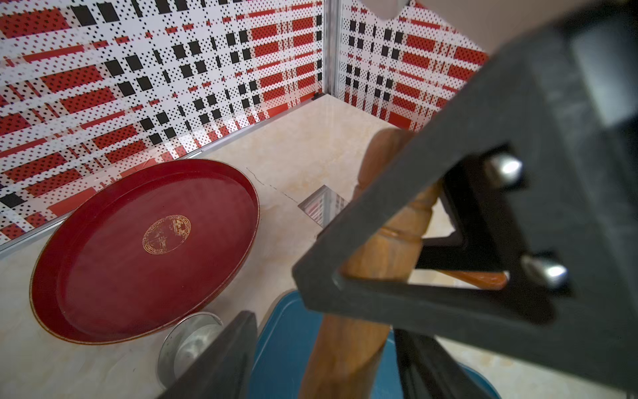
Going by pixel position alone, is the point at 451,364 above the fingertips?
No
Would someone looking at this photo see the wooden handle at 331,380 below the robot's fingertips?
Yes
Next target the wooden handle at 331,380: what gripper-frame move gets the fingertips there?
Right by 3 millimeters, down by 0 millimeters, back by 20 millimeters
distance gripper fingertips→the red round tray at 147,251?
Approximately 368 millimeters
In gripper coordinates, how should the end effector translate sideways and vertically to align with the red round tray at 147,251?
Left by 270 millimeters, down by 137 millimeters
